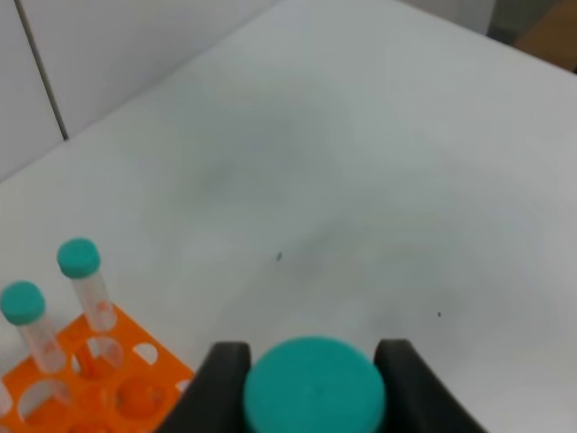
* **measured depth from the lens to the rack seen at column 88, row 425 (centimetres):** 39.2
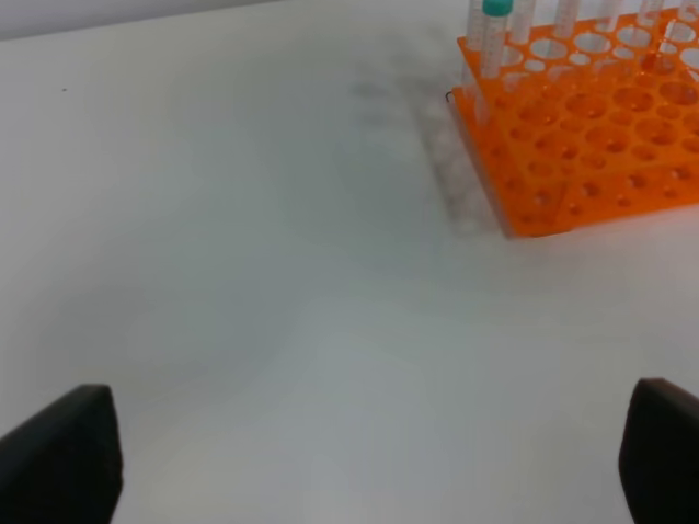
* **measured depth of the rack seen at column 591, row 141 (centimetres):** 45.3
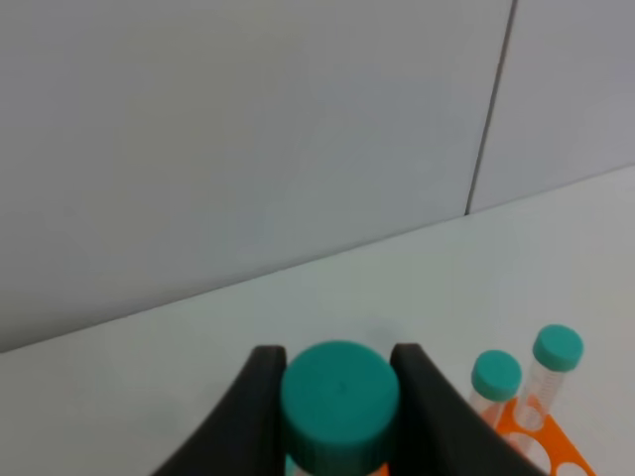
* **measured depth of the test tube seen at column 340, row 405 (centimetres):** 9.8
